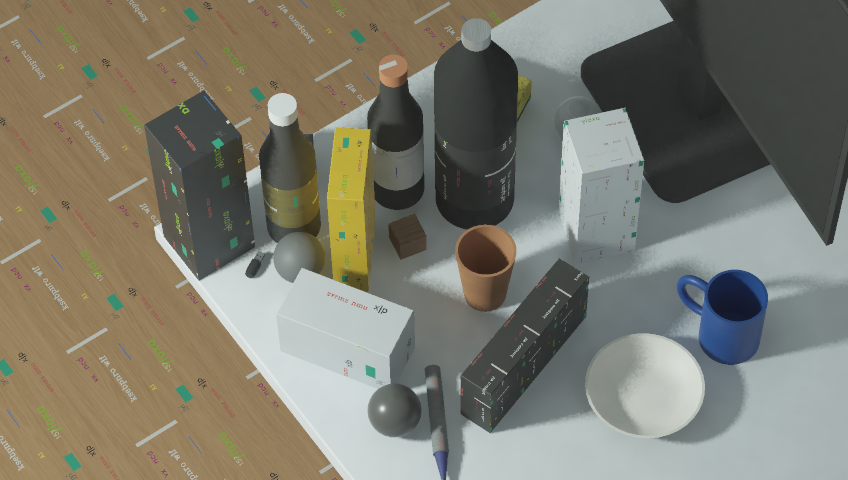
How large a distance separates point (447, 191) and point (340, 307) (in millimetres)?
195

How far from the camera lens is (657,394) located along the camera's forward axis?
9.282 ft

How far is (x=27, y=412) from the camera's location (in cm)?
364.8

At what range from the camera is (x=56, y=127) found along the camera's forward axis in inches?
153.47

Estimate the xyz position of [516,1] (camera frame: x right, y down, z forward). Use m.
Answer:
(0.139, -0.359, 4.011)

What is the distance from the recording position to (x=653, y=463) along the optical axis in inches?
109.85

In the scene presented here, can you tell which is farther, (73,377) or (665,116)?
(73,377)

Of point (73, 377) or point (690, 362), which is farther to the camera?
point (73, 377)

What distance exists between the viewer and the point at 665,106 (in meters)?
3.018

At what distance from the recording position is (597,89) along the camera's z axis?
3032 mm

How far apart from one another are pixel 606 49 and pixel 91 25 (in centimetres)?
117.6

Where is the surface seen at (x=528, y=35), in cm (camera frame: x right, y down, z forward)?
(12.1, -23.7, 308.6)

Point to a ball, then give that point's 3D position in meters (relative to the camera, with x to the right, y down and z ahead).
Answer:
[394, 410], at (-0.031, 0.177, 2.766)

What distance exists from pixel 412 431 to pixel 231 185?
1.056 feet

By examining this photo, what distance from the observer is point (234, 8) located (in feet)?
13.155

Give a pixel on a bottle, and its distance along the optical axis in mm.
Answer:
[475,129], 2778 mm

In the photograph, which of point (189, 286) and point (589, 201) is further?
point (189, 286)

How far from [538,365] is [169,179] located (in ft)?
1.431

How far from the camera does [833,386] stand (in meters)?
2.836
